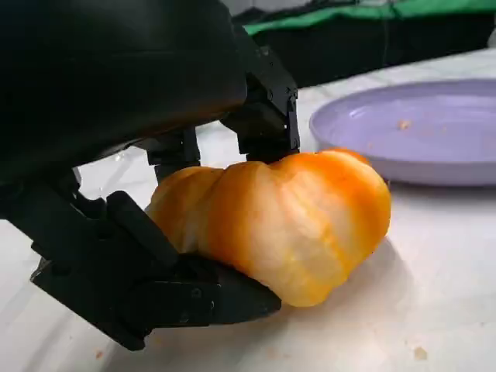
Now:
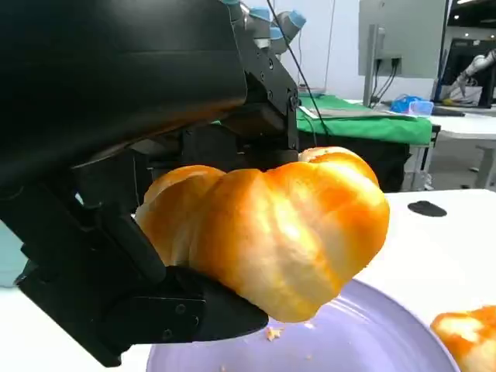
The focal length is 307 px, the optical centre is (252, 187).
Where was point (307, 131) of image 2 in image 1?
[375, 19]
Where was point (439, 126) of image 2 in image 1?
out of view
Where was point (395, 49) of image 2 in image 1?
out of view
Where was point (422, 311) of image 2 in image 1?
out of view
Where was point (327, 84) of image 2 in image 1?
out of view
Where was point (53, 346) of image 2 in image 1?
[220, 161]
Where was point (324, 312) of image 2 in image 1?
[446, 111]
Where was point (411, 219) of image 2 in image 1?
out of view
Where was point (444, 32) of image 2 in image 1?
out of view
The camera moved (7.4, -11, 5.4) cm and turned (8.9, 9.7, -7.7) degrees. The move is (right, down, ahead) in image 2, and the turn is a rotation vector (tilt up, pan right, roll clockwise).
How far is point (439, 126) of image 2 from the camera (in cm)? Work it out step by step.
Same point in image 1: out of view, so can't triangulate
Depth by eye ≈ 83.4 cm
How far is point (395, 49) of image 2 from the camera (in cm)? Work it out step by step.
Same point in image 1: out of view, so can't triangulate
Depth by eye ≈ 124.6 cm
